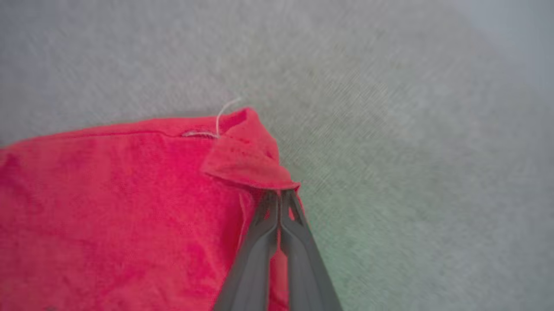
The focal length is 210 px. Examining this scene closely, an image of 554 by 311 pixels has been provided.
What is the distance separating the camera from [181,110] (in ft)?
0.44

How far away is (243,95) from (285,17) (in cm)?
6.2

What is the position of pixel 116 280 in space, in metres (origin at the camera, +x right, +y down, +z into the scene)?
(-0.091, 0.072, 0.119)

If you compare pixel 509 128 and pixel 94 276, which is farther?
pixel 509 128

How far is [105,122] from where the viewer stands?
0.13m

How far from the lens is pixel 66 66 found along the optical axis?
13.0 centimetres

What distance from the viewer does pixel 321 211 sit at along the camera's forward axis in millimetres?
137

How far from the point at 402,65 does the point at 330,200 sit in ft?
0.36

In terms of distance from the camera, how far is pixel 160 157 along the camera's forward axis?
127 millimetres

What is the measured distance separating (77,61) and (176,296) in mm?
158

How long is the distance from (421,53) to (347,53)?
59 millimetres

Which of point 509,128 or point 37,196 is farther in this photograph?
point 509,128

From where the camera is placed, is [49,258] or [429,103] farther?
[429,103]

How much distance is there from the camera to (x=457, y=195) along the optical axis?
5.76 inches

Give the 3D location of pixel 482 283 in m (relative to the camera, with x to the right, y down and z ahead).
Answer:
(0.148, 0.092, 0.145)

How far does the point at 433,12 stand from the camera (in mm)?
160

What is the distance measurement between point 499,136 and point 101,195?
0.28 meters

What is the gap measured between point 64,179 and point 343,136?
6.75 inches

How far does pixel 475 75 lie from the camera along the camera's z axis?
0.523ft

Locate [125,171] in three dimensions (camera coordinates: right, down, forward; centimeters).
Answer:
(-8.9, 1.0, 12.5)

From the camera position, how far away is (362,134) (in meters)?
0.14
